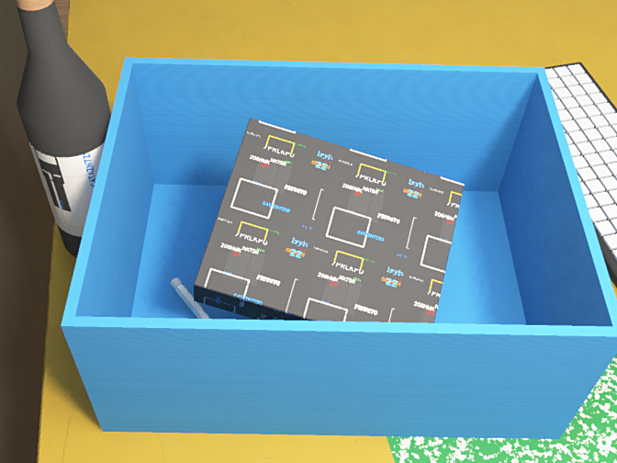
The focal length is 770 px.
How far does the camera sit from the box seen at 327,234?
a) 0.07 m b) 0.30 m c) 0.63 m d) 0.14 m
c
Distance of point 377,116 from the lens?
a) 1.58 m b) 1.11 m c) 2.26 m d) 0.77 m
d
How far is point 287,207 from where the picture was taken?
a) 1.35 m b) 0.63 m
b
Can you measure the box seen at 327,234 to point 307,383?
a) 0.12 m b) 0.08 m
a
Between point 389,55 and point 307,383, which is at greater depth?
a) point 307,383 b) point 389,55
b
